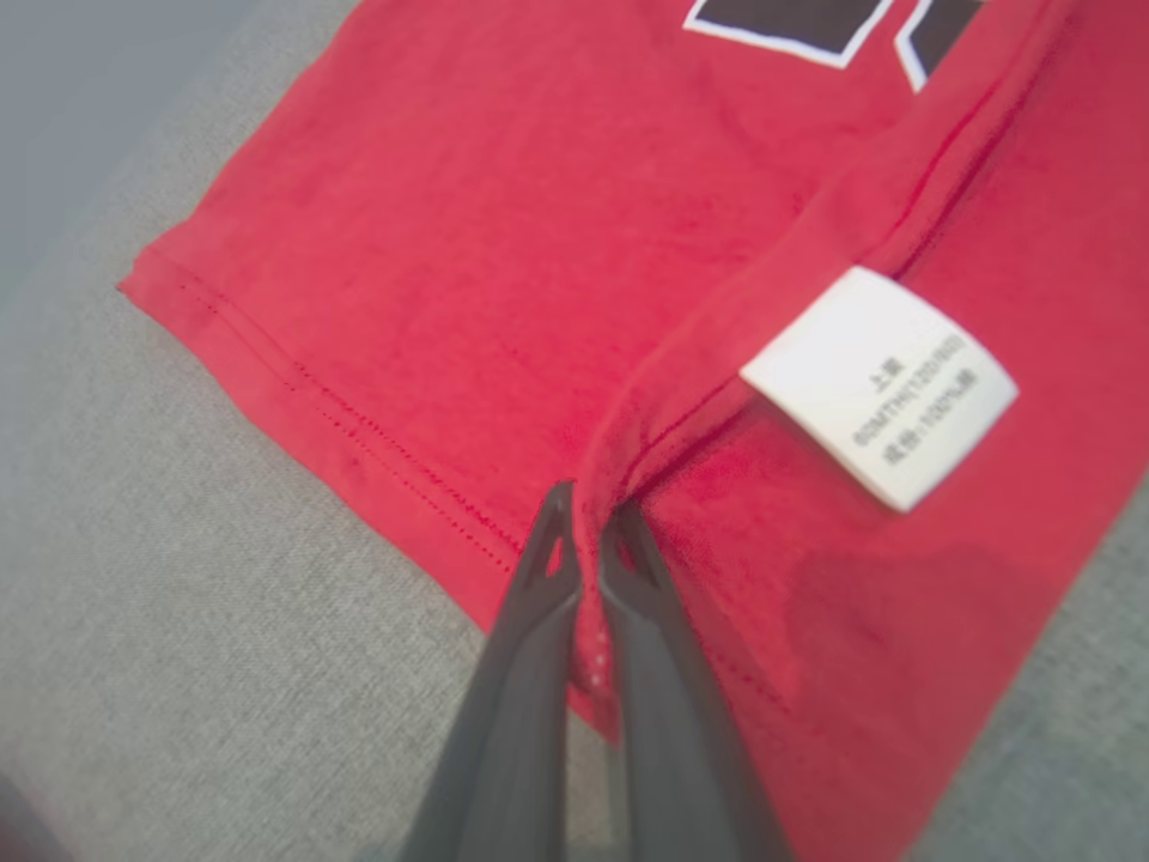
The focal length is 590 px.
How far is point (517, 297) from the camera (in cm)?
13.3
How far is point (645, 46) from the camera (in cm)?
14.2
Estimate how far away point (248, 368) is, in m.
0.151
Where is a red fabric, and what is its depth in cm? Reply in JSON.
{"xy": [549, 193], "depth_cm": 13.8}
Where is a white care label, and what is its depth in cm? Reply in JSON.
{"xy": [874, 369], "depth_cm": 9.0}
